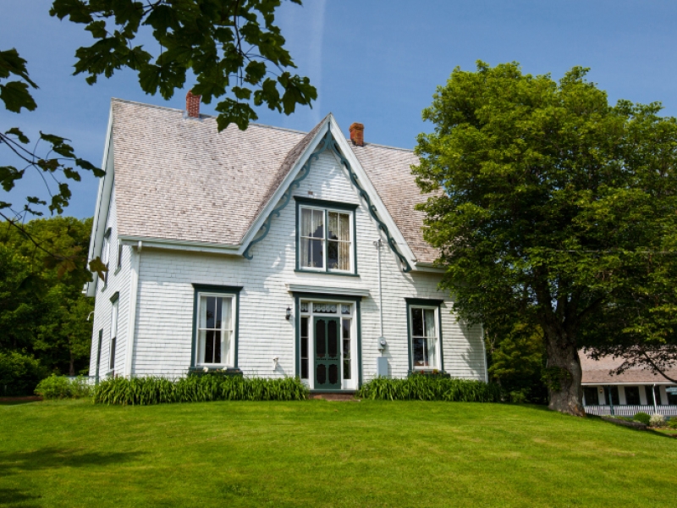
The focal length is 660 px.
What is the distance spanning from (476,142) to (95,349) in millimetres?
14828

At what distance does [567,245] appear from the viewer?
17062mm

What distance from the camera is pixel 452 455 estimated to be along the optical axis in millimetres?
10758

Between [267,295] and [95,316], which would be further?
[95,316]

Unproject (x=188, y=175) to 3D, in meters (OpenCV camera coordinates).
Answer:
(-4.58, -2.39, 19.98)

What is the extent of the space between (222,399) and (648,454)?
9937mm

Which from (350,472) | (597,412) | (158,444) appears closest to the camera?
(350,472)

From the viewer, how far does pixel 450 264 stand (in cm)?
1891

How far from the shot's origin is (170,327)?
679 inches

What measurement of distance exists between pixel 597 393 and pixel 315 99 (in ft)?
171

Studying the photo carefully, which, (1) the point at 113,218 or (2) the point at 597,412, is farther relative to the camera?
(2) the point at 597,412

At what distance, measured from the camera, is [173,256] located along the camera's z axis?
1769 cm

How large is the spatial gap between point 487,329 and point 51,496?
15.8m

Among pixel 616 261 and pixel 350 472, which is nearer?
pixel 350 472

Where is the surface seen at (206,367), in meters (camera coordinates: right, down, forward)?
(-3.49, 2.99, 17.38)

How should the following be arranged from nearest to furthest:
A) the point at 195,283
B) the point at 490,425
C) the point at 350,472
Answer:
the point at 350,472
the point at 490,425
the point at 195,283

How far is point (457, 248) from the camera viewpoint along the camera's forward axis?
1959 cm

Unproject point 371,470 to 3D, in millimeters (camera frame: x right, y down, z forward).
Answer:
(476, 3156, 9570)

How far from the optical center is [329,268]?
19.7 metres

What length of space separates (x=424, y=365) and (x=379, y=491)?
12048mm

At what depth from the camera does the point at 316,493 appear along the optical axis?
8367mm

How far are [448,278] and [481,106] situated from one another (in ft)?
17.3

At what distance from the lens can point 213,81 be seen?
5008 millimetres
